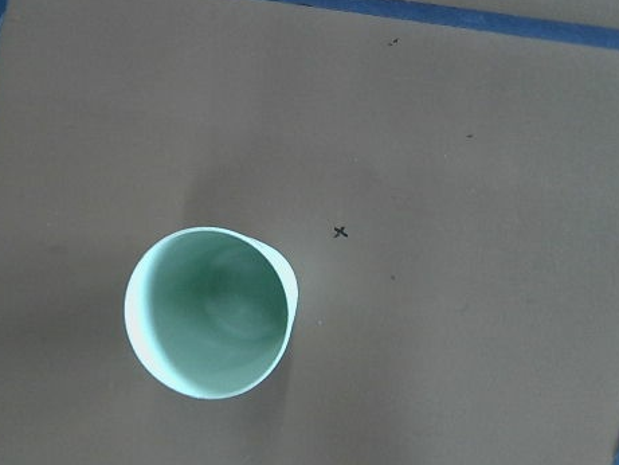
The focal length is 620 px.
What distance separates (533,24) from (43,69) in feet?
0.916

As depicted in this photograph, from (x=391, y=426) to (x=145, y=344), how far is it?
14.6cm

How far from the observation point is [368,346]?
1.132 feet

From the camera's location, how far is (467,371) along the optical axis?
1.110 feet

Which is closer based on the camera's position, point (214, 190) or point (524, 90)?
point (524, 90)

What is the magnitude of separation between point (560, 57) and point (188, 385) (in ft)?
0.811

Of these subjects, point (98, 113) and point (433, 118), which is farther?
point (98, 113)

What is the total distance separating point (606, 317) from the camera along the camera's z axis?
328mm

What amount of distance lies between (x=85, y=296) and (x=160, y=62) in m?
0.146

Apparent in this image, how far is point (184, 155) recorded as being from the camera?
1.168 feet

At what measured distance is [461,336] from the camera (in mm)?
338

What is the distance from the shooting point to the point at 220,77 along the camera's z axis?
35.1 centimetres

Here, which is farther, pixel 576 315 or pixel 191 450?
pixel 191 450

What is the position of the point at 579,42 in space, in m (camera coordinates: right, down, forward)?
(0.137, -0.097, 0.326)

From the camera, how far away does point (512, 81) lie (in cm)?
33.1

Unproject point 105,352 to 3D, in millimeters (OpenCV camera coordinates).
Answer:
(-123, 72, 366)

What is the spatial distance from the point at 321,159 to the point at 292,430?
0.504ft

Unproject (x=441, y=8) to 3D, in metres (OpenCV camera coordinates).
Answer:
(0.069, -0.119, 0.334)

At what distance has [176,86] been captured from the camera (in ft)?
1.165

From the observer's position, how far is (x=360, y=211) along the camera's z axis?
343mm

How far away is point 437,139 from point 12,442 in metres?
0.313
